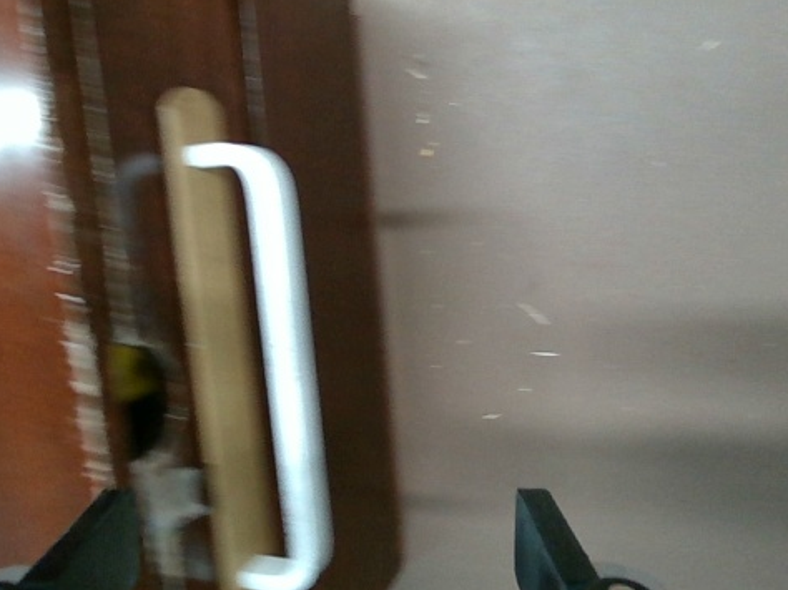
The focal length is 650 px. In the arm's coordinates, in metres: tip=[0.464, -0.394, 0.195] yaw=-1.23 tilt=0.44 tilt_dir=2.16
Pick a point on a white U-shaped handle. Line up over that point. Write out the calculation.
White U-shaped handle: at (288, 359)
Spot straight below the gripper: (504, 313)
Offset right in the picture ~ -0.034 m
Offset up in the picture ~ 0.023 m (as if seen from straight overhead; perspective puts the point's pixel below the landing spot)
Picture right, in the arm's axes = (cos(yaw), sin(yaw)) = (cos(-1.23), sin(-1.23)) = (0.334, -0.942)
Picture up, in the arm's axes = (-sin(yaw), cos(yaw)) = (0.942, 0.334)
Move = offset right * picture right + offset up * picture up = -0.034 * (0.334, -0.942) + 0.023 * (0.942, 0.334) = (0.010, 0.040) m
Target = tip + move = (0.464, -0.394) + (0.010, 0.040) = (0.474, -0.354) m
Distance to move = sqrt(0.010**2 + 0.040**2) = 0.041 m
Lined up to begin with (within 0.02 m)? 0.041 >= 0.02, so no
